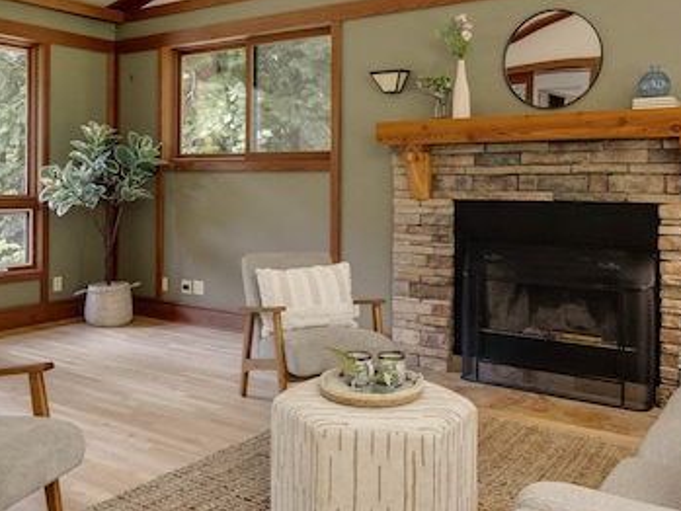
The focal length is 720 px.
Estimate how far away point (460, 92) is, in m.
4.598
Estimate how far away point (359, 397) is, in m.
2.492
